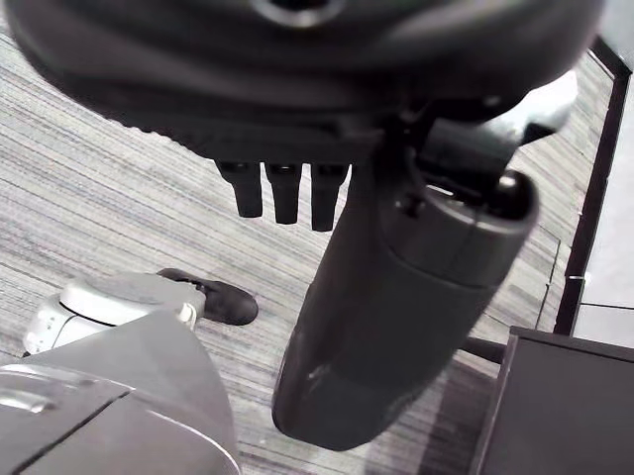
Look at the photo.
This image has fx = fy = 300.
<question>Point (512, 378) nearer to the lens than point (277, 112)? Answer yes or no.</question>
<answer>no</answer>
<question>Point (77, 193) nearer to the lens than point (130, 339)? Answer yes or no.</question>
<answer>no</answer>
<question>Point (237, 390) nearer to the lens than point (523, 314)? Answer yes or no.</question>
<answer>yes</answer>
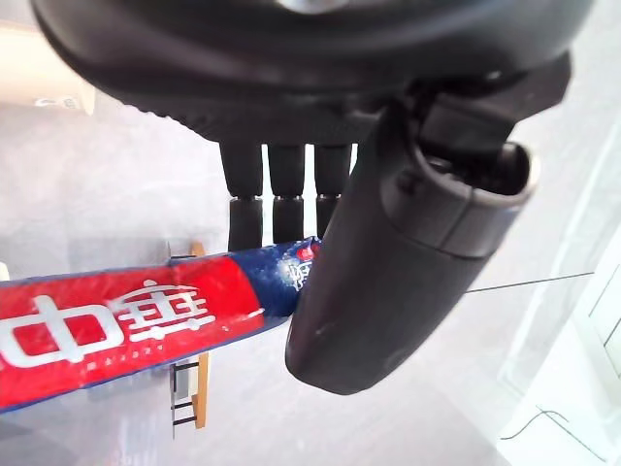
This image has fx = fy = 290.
<question>Point (268, 375) nearer to the lens than point (541, 321)? Answer yes or no.</question>
<answer>yes</answer>
<question>Point (428, 393) nearer to the lens than point (132, 19)? Answer yes or no.</question>
<answer>no</answer>
<question>Point (369, 186) nearer to the lens than point (285, 225)? Answer yes or no.</question>
<answer>yes</answer>
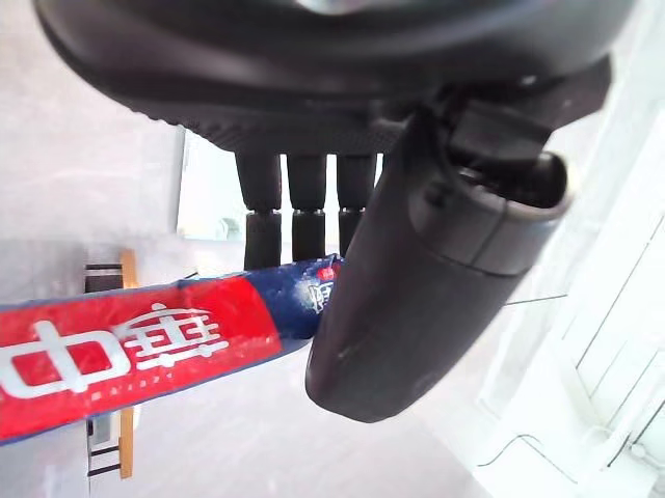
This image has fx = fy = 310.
<question>Point (293, 412) nearer to the lens than point (186, 18)? Answer yes or no.</question>
<answer>no</answer>
<question>Point (353, 340) nearer to the lens than point (55, 67)? Answer yes or no.</question>
<answer>yes</answer>
<question>Point (117, 449) nearer to the lens than point (12, 118)? Answer yes or no.</question>
<answer>no</answer>
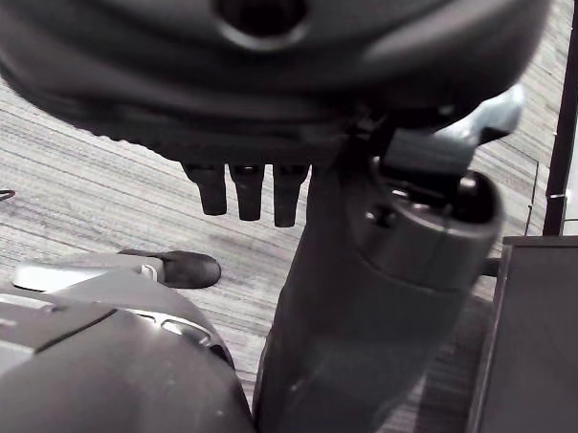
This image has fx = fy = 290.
<question>Point (517, 313) nearer to the lens than point (173, 135)? Answer yes or no.</question>
<answer>no</answer>
<question>Point (151, 392) nearer to the lens than point (35, 394)? Answer yes or no.</question>
<answer>no</answer>
